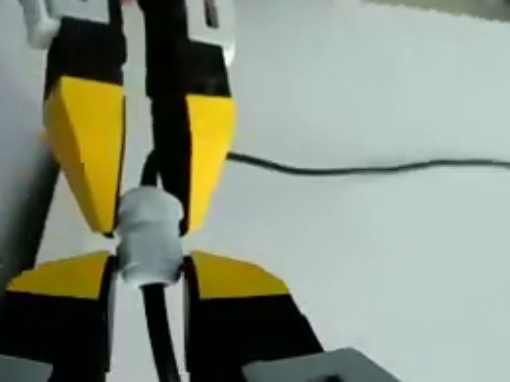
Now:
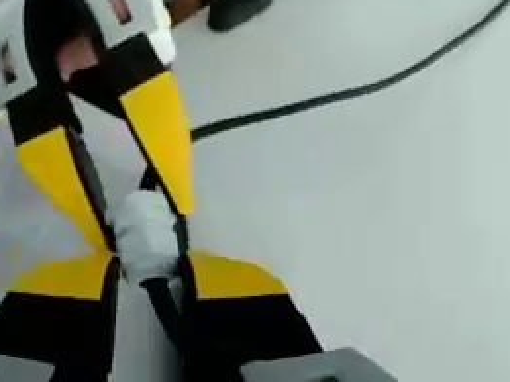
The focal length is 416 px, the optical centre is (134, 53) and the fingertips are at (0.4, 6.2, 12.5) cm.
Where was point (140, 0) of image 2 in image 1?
[225, 13]
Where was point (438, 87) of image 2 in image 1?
[335, 197]
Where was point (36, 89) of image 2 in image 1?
[106, 26]
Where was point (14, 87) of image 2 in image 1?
[81, 6]
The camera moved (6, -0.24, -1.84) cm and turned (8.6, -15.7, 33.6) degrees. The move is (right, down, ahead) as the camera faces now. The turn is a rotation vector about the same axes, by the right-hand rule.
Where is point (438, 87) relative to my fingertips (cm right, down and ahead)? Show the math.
Match in image 1: (335, 197)
Lens distortion: too large to triangulate
Depth by eye ≈ 25.9 cm
Right of the camera ≈ 23.6 cm
Down from the camera ≈ 2.6 cm
Offset = (right, down, depth) - fingertips = (23.6, 2.6, 25.9) - (0.4, 6.2, 12.5) = (23.2, -3.6, 13.4) cm
Would closing now pinch that exact spot? no
